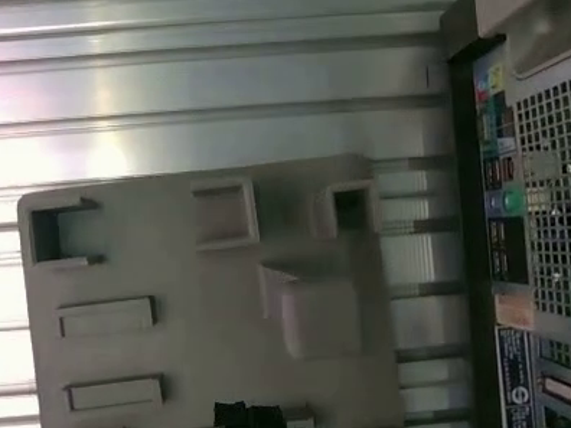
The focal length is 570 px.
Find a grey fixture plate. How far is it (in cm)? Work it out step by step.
Location: (186, 248)
Edge pixels: (33, 355), (392, 315)
Size in the image = √((392 − 33)² + (355 − 315)²) = 361 px
Physical size ≈ 21.7 cm
Depth = focal length × physical size ÷ size in the image = 570 × 21.7 ÷ 361 = 34.3 cm
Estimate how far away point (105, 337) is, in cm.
34.0
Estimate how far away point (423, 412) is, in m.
0.35
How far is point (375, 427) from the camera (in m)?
0.34
